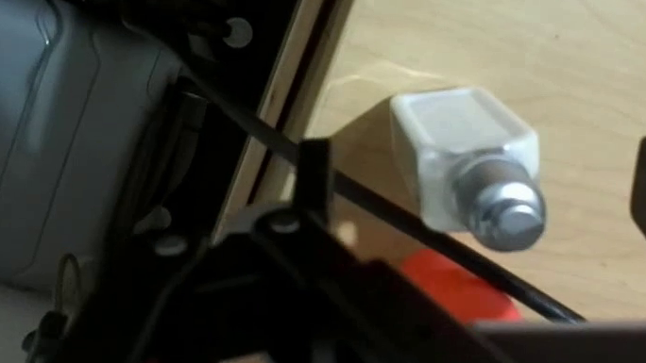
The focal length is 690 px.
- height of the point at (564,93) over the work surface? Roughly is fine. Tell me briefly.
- The point at (564,93) is 0 cm above the work surface.
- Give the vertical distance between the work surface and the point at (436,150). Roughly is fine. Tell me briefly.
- Measured up from the work surface, the point at (436,150) is at 5 cm.
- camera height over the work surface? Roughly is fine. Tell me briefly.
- The lens's height over the work surface is 21 cm.
